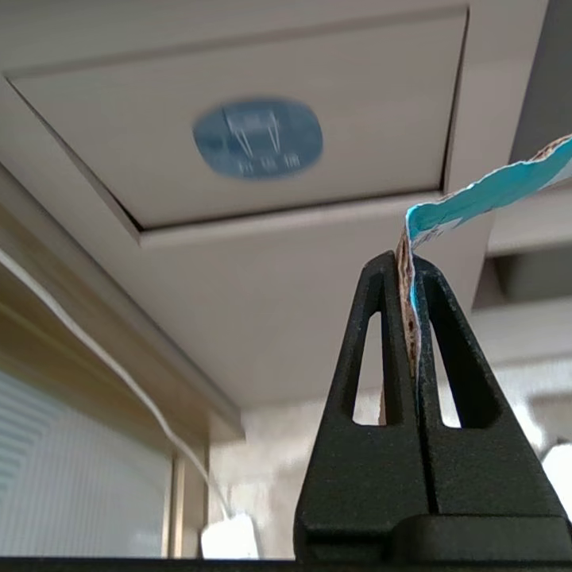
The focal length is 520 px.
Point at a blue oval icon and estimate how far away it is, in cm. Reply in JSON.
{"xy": [257, 137], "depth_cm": 40.8}
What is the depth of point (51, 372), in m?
0.537
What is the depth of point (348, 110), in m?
0.395
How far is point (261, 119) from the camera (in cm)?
39.0
